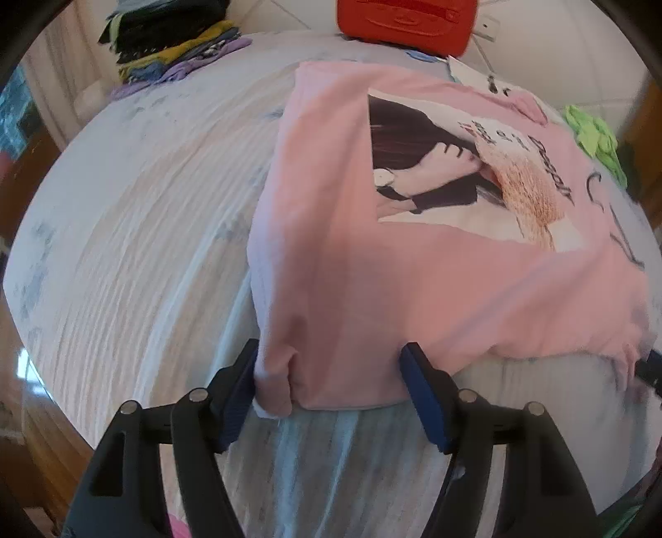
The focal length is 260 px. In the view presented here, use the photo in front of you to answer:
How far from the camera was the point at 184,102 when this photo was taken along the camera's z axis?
24.2cm

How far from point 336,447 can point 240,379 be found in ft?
0.19

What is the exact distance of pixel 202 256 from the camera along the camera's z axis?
141 mm

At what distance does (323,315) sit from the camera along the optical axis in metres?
0.12

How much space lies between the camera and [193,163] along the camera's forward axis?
0.18 m

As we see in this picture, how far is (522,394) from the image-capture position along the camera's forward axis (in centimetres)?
11.1

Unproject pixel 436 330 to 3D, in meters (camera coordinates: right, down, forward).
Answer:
(0.055, 0.027, 0.121)

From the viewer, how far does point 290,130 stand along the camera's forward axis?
167 mm

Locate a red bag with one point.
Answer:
(403,18)

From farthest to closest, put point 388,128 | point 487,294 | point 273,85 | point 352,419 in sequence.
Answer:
1. point 273,85
2. point 388,128
3. point 487,294
4. point 352,419

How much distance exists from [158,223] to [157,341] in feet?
0.29

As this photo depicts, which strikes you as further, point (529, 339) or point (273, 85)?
point (273, 85)

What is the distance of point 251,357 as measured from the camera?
0.10 m

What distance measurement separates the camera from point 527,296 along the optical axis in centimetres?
12.6

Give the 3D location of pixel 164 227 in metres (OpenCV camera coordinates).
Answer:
(-0.118, -0.036, 0.151)

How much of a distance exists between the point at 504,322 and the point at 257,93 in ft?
1.08

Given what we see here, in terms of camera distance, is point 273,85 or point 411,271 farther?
point 273,85

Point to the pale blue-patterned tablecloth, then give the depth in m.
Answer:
[123, 248], 0.144 m

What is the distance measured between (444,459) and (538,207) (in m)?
0.22

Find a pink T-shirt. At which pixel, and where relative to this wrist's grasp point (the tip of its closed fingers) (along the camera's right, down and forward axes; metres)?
(372,265), offset (0.023, -0.042, 0.004)
